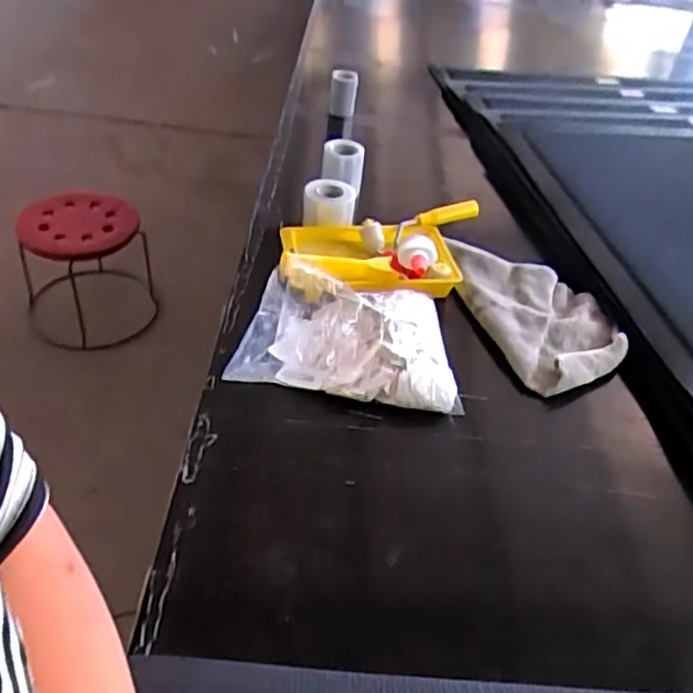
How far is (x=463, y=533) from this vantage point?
21.44 inches

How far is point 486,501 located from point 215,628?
0.240m

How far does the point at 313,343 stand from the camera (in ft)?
2.233

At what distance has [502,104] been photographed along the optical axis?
3.731ft

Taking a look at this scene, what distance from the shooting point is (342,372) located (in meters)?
0.656

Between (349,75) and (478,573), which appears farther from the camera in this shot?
(349,75)

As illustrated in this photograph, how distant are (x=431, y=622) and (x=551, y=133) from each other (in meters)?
0.787

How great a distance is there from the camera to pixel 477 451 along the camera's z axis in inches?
24.64

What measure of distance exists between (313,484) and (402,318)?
19.8 cm

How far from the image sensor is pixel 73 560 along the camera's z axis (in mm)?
372

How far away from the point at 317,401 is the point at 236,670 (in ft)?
0.879

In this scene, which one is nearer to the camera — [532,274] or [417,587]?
[417,587]

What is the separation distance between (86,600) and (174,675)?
4.51 inches

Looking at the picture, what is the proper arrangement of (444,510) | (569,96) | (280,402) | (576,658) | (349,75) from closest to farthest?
(576,658)
(444,510)
(280,402)
(349,75)
(569,96)

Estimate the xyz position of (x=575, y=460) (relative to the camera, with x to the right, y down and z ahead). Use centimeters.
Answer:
(21.0, 10.5, 62.3)

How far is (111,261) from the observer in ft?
6.795

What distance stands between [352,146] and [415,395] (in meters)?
0.393

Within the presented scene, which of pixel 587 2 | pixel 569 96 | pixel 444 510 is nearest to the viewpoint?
pixel 444 510

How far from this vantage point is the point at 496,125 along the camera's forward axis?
3.466ft

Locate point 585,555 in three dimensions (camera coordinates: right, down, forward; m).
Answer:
(0.187, 0.163, 0.532)

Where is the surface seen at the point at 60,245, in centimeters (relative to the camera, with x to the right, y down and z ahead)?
(-74.5, -26.4, 177.2)

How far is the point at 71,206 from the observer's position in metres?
1.955

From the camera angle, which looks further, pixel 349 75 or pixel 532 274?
pixel 349 75
